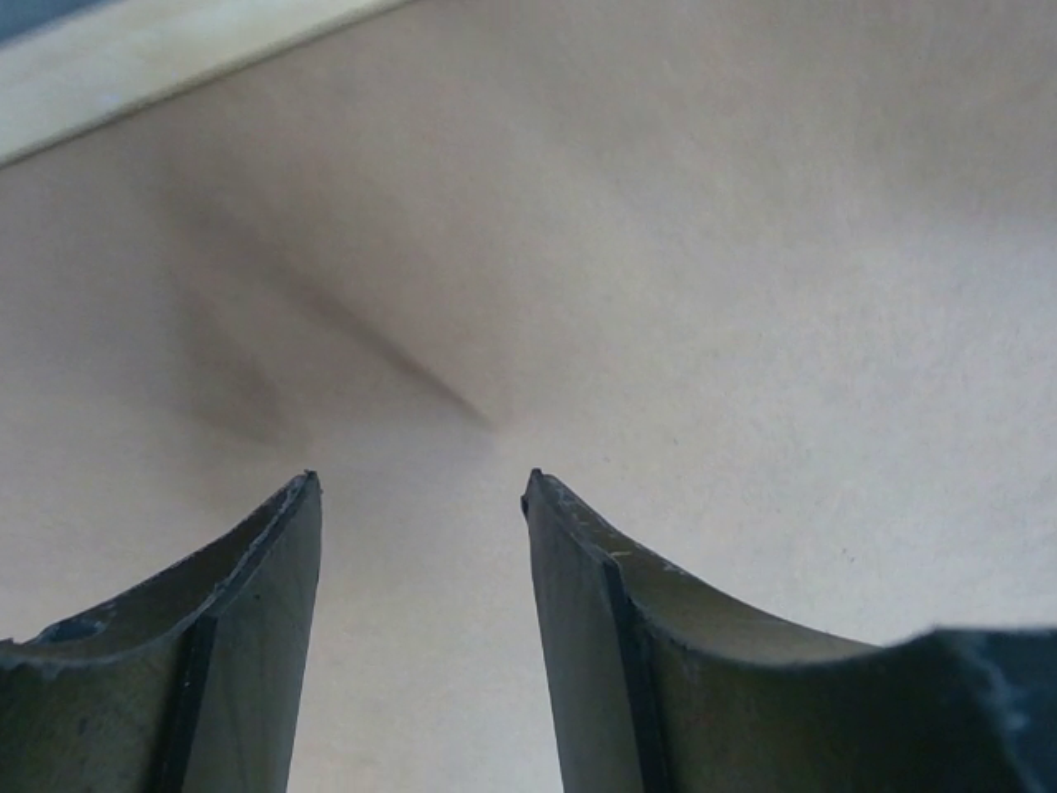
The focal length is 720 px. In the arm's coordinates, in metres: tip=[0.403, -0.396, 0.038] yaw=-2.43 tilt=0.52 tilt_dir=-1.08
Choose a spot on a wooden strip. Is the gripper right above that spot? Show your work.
Wooden strip: pixel (7, 103)
Going straight down, the gripper lands at: (414, 445)
Gap right in the image ~ -0.074 m
Gap up in the image ~ 0.075 m
Image right, in the arm's axes = (cos(yaw), sin(yaw)) = (cos(-2.43), sin(-2.43)) = (-0.757, -0.653)
Image up, in the arm's axes = (-sin(yaw), cos(yaw)) = (0.653, -0.757)
Move = gap right * image right + gap up * image up = -0.074 * (-0.757, -0.653) + 0.075 * (0.653, -0.757) = (0.105, -0.008) m
New position = tip + move = (0.403, -0.396) + (0.105, -0.008) = (0.508, -0.404) m
Length of the move = sqrt(0.105**2 + (-0.008)**2) = 0.105 m
Lined up (within 0.02 m)? 0.105 >= 0.02, so no
